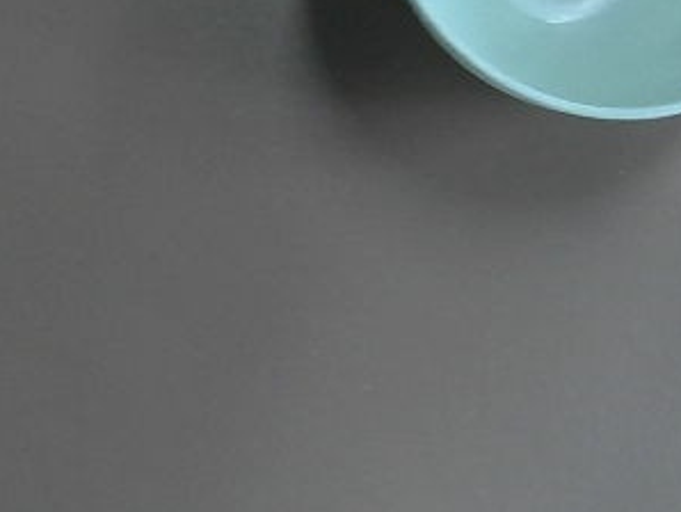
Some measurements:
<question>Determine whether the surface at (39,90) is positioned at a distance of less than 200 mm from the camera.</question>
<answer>Nope.</answer>
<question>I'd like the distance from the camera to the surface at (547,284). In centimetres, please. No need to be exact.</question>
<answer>Approx. 34 cm.</answer>
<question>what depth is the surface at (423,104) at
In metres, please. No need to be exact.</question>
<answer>Approx. 0.34 m.</answer>
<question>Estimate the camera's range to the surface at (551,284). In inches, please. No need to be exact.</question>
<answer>Approx. 13 in.</answer>
